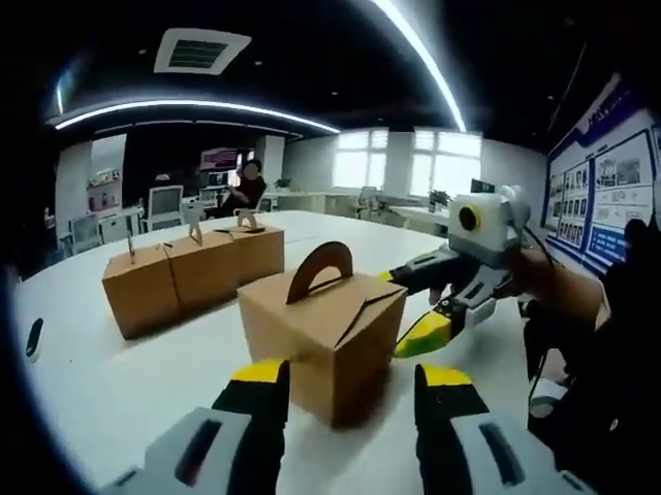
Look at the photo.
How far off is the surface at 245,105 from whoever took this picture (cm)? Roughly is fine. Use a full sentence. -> The surface at 245,105 lies at roughly 280 cm from the camera.
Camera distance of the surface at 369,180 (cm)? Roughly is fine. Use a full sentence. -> The camera sees the surface at 369,180 at a depth of 482 cm.
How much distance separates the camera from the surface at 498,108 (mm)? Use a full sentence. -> Along the camera's viewing axis, the surface at 498,108 is 2163 mm out.
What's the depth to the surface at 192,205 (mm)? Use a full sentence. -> The range from the camera to the surface at 192,205 is 2322 mm.
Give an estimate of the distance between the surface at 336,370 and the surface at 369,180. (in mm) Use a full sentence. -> The segment joining the surface at 336,370 and the surface at 369,180 has a length of 5150 mm.
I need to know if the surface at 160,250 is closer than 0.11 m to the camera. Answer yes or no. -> No.
